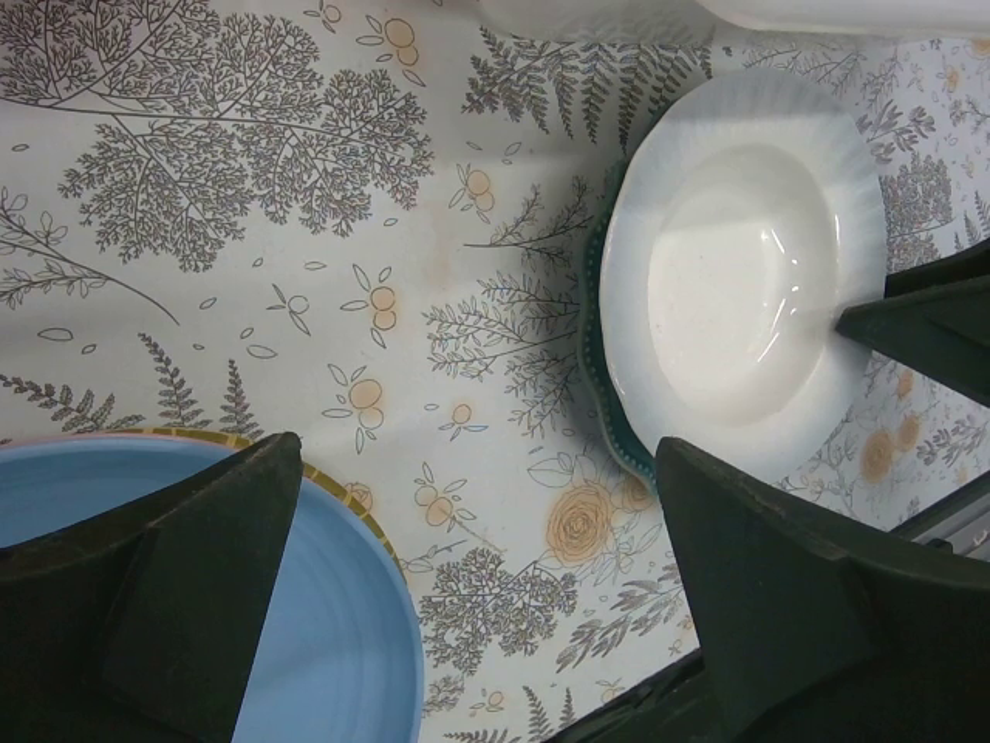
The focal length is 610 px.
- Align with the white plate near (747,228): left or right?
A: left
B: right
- B
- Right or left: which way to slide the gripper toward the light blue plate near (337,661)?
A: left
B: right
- A
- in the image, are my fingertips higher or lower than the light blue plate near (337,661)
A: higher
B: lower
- A
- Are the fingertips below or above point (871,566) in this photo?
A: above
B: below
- A
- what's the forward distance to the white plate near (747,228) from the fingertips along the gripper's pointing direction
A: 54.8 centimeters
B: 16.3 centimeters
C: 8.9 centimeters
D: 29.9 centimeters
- B
